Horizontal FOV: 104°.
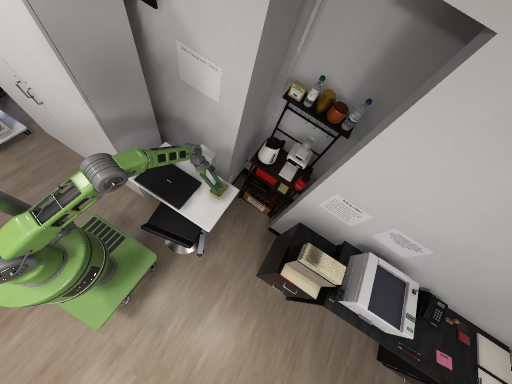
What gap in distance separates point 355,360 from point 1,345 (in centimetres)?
289.8

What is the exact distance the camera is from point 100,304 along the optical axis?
1264 millimetres

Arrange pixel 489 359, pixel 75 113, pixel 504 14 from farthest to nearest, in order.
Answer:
pixel 489 359
pixel 75 113
pixel 504 14

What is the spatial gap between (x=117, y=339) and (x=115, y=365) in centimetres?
16.8

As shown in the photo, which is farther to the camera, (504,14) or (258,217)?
(258,217)

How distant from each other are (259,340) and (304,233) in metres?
1.097

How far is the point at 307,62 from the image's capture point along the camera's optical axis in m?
1.225

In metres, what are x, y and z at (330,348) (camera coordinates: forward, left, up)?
(1.943, -0.724, -1.521)

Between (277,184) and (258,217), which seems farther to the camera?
(258,217)

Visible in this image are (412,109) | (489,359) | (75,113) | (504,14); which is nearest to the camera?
(504,14)

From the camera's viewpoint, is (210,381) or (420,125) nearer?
(420,125)

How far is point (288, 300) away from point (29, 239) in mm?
1942

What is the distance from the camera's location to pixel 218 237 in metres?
2.121

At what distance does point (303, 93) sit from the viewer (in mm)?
1237

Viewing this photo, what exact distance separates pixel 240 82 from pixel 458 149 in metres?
0.964

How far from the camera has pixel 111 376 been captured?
1.504m

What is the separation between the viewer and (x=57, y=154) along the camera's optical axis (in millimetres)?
2071

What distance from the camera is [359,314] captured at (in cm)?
135.4

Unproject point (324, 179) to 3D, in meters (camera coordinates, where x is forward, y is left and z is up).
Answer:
(1.254, -0.430, 0.078)

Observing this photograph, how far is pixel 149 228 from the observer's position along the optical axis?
1.399 meters

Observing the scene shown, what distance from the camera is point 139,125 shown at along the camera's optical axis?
4.576 feet

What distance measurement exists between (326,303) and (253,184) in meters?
1.189

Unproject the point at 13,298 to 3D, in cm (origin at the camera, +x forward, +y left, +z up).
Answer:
(74.9, 90.9, -39.9)
